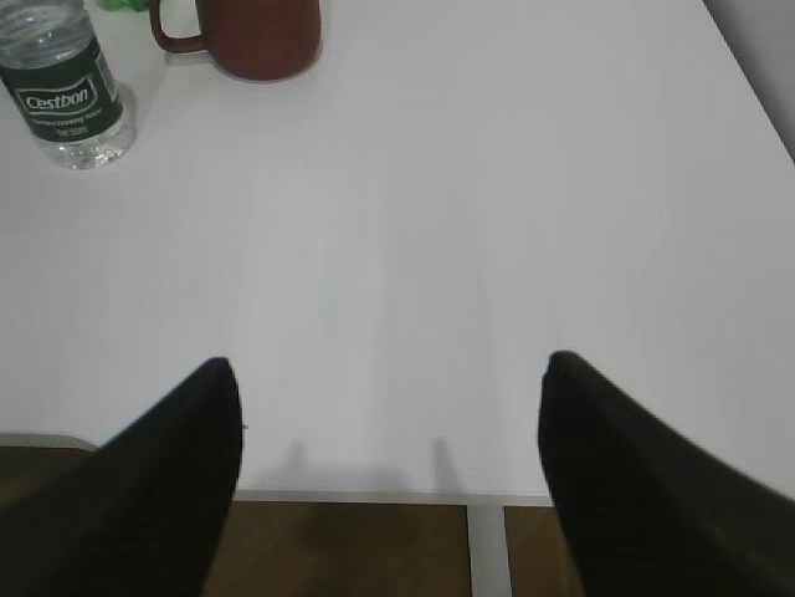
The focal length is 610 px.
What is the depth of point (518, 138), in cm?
40.4
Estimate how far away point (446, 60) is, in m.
0.451
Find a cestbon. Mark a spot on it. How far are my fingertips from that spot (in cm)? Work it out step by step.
Where the fingertips would meet: pixel (394, 403), depth ≈ 12.1 cm
Cestbon: pixel (68, 93), depth ≈ 33.3 cm
Ahead = object depth − fingertip depth = 33.3 − 12.1 = 21.2 cm
Right of the fingertips ≈ -17.8 cm
Down from the fingertips ≈ -12.4 cm
Straight-line distance = √(ahead² + right² + down²) = √(21.2² + (-17.8)² + (-12.4)²) = 30.3 cm
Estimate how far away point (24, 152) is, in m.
0.393
